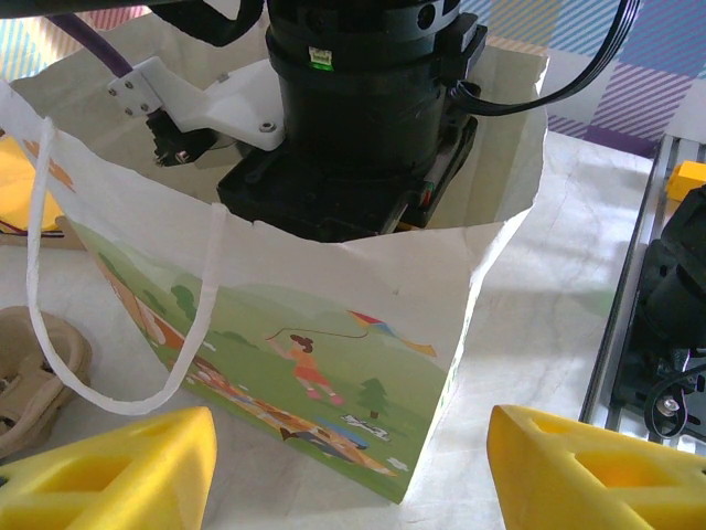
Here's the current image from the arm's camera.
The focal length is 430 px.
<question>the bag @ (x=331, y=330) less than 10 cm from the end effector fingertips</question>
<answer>yes</answer>
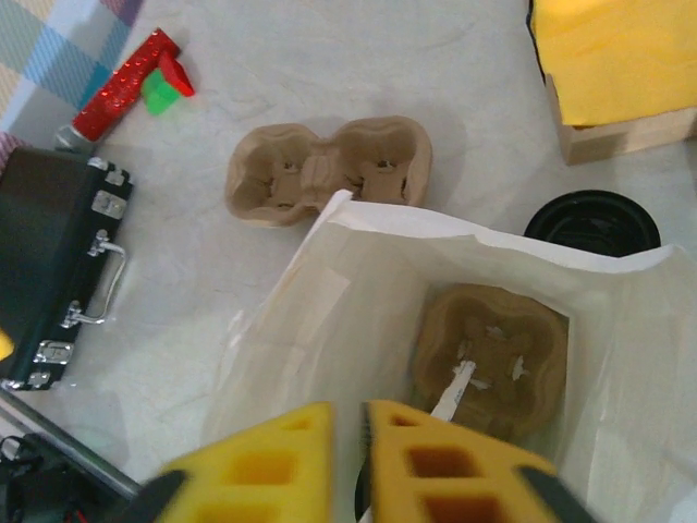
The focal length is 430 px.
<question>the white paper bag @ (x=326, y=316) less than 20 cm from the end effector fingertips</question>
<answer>yes</answer>
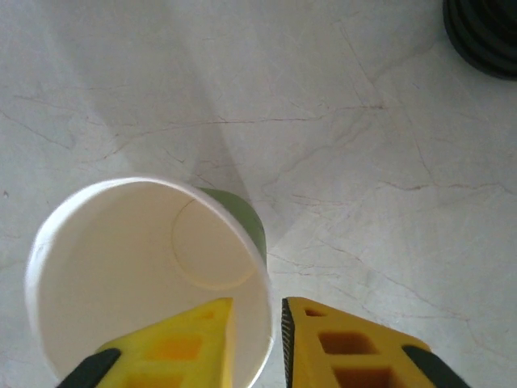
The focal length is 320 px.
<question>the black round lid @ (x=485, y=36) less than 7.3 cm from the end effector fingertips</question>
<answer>no</answer>
